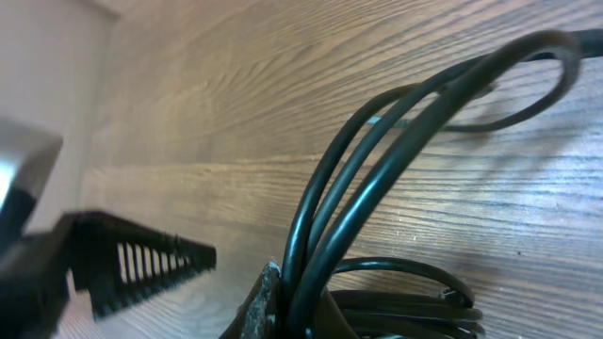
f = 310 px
[request] distance from camera to pixel x=144, y=102? In millimetres, please.
[reply] 561 mm
[request] Where along the depth axis is pixel x=497, y=271, counting from the camera? In millimetres, please.
[reply] 189 mm
[request] depth of pixel x=189, y=17
In millimetres, please.
[reply] 507 mm
[request] Is it pixel x=26, y=76 or pixel x=303, y=171 that's closer to the camera?
[reply] pixel x=303, y=171
[request] How much more depth does pixel x=420, y=163 have than pixel x=513, y=108? In millimetres, please.
[reply] 32 mm
[request] Quick check: how far is pixel x=144, y=102 from pixel x=497, y=271? In millimetres, please.
[reply] 582 mm
[request] What is the Euclidean distance between pixel x=513, y=108 and pixel x=303, y=171? In millimetres, please.
[reply] 174 mm
